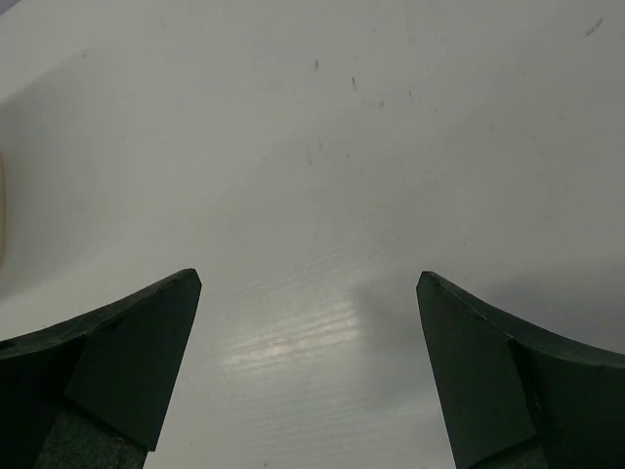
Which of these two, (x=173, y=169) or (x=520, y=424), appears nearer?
(x=520, y=424)

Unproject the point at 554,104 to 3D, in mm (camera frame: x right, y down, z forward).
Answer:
(139, -76, 226)

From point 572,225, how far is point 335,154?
15.2cm

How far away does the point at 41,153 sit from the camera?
39.9cm

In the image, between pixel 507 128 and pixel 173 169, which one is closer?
pixel 507 128

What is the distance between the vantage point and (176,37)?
359 millimetres

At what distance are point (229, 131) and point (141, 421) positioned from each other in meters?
0.247

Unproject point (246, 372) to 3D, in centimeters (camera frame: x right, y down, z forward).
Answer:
(-5.2, 9.8, 26.5)

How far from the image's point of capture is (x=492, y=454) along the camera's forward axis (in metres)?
0.084

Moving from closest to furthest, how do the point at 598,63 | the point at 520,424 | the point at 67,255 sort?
1. the point at 520,424
2. the point at 598,63
3. the point at 67,255

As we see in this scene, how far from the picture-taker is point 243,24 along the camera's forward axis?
33.0 centimetres

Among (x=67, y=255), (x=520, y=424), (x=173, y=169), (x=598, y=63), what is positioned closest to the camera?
(x=520, y=424)

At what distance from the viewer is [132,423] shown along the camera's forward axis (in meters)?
0.102

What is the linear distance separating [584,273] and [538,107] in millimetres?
101

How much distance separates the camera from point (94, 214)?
351mm

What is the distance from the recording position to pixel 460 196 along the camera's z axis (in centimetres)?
23.6

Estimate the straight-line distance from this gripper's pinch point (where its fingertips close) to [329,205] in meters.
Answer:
0.124

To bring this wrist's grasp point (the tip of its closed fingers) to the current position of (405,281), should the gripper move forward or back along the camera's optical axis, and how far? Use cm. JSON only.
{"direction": "forward", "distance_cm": 8.8}

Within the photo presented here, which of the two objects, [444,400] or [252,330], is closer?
[444,400]

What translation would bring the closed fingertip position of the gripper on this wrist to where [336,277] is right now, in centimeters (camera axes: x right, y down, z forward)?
(1.6, 1.2, 10.5)

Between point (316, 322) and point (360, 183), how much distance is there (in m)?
0.098

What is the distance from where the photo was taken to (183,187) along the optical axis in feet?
1.044

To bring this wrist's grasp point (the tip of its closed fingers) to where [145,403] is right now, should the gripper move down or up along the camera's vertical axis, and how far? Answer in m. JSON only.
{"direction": "down", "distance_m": 0.030}

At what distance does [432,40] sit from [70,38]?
1.299 ft

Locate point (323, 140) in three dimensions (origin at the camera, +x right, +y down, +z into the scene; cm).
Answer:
(0.2, -6.6, 27.8)

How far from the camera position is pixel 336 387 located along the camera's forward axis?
24.0 cm

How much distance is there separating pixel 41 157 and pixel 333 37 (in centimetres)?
32.8
